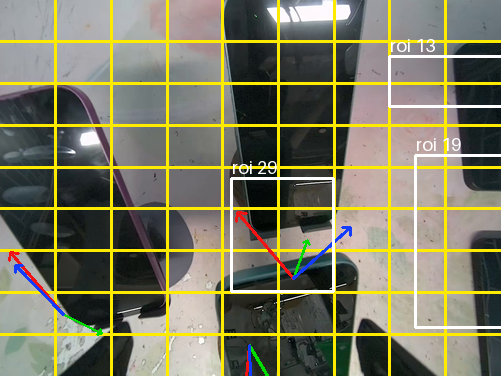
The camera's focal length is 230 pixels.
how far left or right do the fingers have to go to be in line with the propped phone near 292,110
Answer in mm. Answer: right by 32
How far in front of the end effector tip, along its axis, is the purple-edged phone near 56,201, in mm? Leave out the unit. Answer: 58
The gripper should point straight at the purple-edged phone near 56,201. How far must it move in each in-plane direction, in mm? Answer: left by 107, then up by 27
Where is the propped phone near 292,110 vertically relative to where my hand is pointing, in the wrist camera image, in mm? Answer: up by 71
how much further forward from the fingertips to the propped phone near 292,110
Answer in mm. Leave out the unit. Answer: 84
